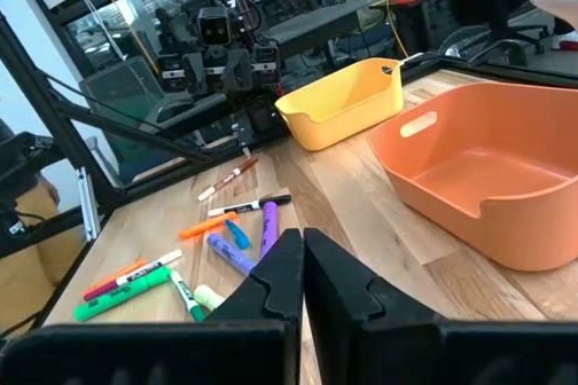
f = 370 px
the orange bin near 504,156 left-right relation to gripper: right
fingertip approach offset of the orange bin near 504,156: 0.275m
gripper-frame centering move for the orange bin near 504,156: right 0.233m, then down 0.058m
